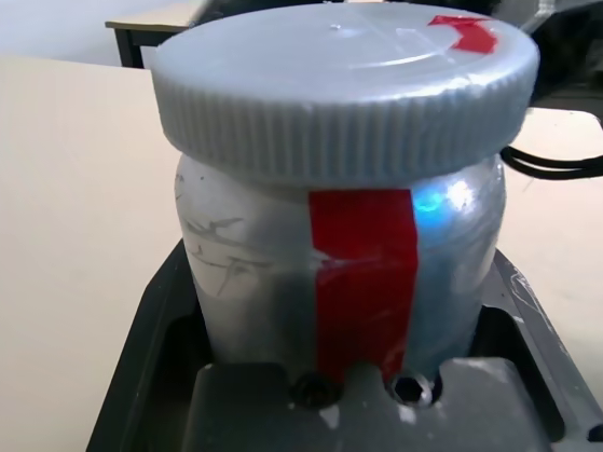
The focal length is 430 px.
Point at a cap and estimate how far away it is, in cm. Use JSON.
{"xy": [339, 95], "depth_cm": 5.0}
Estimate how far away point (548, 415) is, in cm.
6.2
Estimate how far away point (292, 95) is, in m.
0.051
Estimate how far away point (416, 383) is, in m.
0.061
